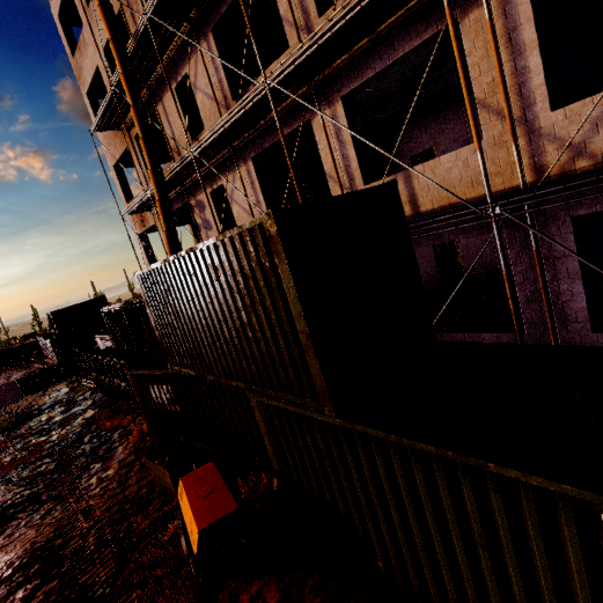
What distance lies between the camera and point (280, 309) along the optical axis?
479cm

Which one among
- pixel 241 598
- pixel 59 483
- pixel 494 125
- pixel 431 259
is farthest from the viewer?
pixel 431 259

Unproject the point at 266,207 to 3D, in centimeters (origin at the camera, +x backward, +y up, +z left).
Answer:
(-1239, 315, 121)

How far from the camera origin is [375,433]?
13.5ft

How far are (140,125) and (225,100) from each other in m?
2.84

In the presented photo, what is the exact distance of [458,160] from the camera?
771 centimetres

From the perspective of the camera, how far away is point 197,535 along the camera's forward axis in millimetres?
5259

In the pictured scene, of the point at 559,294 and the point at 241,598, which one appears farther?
the point at 559,294

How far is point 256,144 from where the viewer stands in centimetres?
1169

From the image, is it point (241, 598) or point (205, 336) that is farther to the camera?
point (205, 336)

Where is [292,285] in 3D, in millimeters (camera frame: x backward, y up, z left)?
(-4362, 192, 124)

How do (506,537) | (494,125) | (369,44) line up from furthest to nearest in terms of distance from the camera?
1. (369,44)
2. (494,125)
3. (506,537)

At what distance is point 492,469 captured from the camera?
3.15m

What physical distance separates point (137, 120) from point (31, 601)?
12.2 m

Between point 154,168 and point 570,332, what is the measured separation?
38.7 ft

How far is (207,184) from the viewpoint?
1436cm

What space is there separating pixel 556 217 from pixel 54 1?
1001 inches

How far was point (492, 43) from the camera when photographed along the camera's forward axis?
21.2 ft

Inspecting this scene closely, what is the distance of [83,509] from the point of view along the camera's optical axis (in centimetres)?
885

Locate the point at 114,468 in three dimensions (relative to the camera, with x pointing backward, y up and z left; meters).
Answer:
(-10.84, -5.00, 5.66)

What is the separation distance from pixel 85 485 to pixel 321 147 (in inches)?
460

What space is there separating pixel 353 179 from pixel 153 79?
10.1m

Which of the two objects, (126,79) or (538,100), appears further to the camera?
(126,79)
